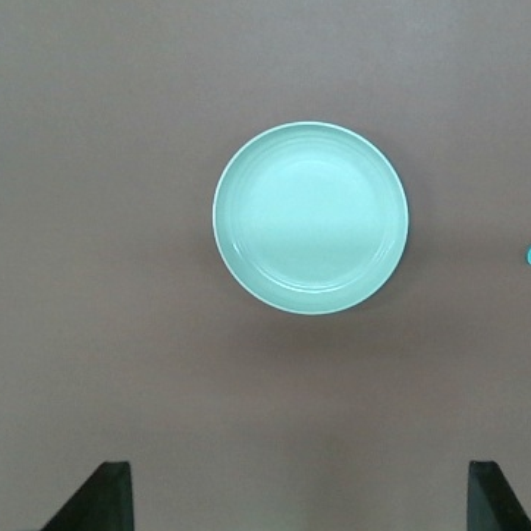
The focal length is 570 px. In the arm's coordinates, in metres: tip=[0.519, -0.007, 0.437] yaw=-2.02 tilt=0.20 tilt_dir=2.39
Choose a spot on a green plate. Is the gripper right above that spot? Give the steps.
Green plate: at (308, 207)
Spot straight below the gripper: (353, 199)
Offset right in the image ~ -0.046 m
Offset up in the image ~ -0.008 m
Image right, in the arm's axes = (cos(yaw), sin(yaw)) = (cos(-2.02), sin(-2.02)) = (-0.434, -0.901)
Image up, in the arm's axes = (-sin(yaw), cos(yaw)) = (0.901, -0.434)
Move = offset right * image right + offset up * image up = -0.046 * (-0.434, -0.901) + (-0.008) * (0.901, -0.434) = (0.013, 0.045) m
New position = tip + move = (0.519, -0.007) + (0.013, 0.045) = (0.532, 0.038) m
Length of the move = sqrt(0.013**2 + 0.045**2) = 0.047 m
Lined up (within 0.02 m)? 0.047 >= 0.02, so no
